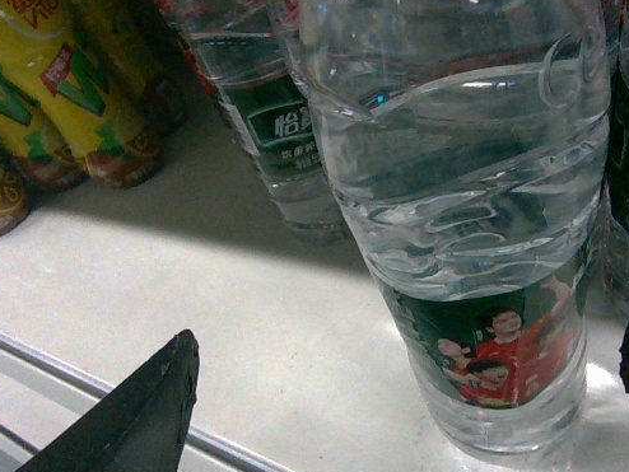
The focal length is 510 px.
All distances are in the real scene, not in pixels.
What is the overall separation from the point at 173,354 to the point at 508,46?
78 mm

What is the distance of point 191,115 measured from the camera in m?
0.499

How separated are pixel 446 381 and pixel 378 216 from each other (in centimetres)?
6.3

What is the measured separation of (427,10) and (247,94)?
17.0cm

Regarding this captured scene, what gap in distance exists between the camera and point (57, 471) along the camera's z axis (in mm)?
68

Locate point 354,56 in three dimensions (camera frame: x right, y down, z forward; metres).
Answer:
(0.007, -0.032, 0.089)

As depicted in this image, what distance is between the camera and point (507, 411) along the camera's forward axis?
0.460ft

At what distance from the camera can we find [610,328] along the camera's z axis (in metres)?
0.213

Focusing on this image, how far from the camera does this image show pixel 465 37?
81 mm

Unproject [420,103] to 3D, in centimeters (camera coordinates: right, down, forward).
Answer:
(1.9, -2.3, 8.7)

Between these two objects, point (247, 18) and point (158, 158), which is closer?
point (247, 18)

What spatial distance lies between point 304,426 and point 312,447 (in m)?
0.011

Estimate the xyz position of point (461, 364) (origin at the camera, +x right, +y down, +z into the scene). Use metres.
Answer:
(0.037, 0.032, 0.125)

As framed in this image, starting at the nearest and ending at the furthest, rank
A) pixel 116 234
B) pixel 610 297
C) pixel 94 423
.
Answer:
1. pixel 94 423
2. pixel 610 297
3. pixel 116 234

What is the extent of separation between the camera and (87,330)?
33.5 centimetres

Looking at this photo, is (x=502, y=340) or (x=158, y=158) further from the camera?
(x=158, y=158)

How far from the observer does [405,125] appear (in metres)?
0.089

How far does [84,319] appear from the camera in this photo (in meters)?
0.343

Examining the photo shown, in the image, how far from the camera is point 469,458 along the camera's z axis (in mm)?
199

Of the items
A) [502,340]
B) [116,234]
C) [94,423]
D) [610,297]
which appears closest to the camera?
[94,423]

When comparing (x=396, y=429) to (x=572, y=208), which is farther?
(x=396, y=429)

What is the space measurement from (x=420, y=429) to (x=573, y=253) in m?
0.136

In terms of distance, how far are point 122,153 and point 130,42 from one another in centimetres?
9.5
